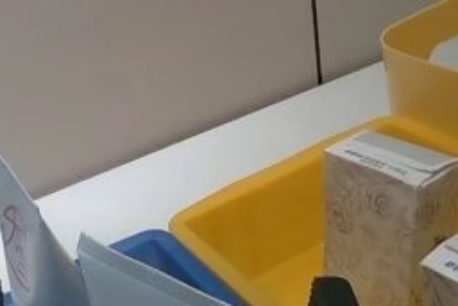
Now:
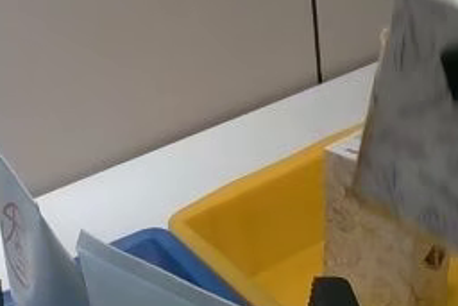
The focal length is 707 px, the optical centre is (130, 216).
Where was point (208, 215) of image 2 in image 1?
[208, 217]
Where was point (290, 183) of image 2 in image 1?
[291, 184]
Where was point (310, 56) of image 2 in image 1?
[310, 57]
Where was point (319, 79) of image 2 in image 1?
[319, 80]
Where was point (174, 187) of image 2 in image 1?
[175, 188]
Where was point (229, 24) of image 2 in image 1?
[230, 25]
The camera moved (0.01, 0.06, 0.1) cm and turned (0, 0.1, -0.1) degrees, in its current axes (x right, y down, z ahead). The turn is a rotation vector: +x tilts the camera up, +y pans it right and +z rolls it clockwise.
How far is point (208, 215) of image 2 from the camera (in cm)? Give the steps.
In image 1: (208, 217)
Lens distortion: small
Without the rotation = (208, 217) rotated by (0, -0.1, 0.1) degrees = (207, 217)
Shift in y = 217 - 215 = 2 px, too small to triangulate
Estimated depth ≈ 42.2 cm
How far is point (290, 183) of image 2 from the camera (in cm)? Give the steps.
In image 1: (291, 184)
Lens distortion: small
Without the rotation = (291, 184) rotated by (0, -0.1, 0.1) degrees = (290, 184)
Shift in y = 184 - 183 = 1 px, too small to triangulate
Estimated depth ≈ 44.8 cm
